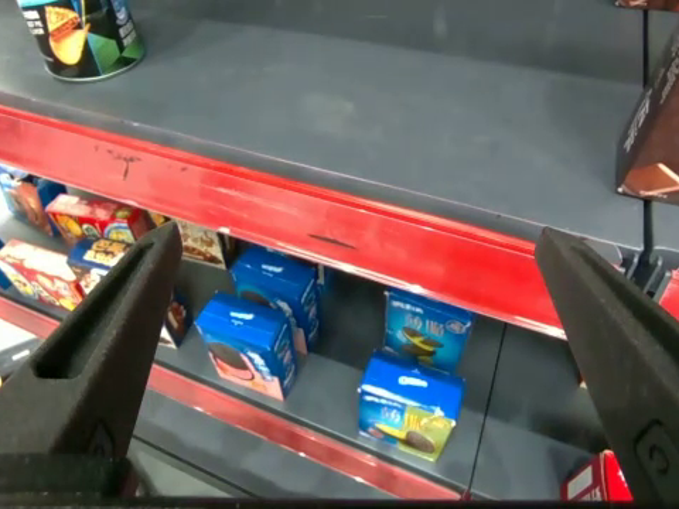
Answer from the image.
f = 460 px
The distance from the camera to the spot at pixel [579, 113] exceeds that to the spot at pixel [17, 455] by 20 cm.
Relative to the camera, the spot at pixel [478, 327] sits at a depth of 66 cm.
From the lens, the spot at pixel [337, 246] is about 25 cm away.
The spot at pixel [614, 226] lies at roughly 21 cm from the camera.
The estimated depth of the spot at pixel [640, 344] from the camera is 8 cm.
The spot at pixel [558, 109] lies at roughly 27 cm from the camera.
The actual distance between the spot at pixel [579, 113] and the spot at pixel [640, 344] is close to 22 cm.
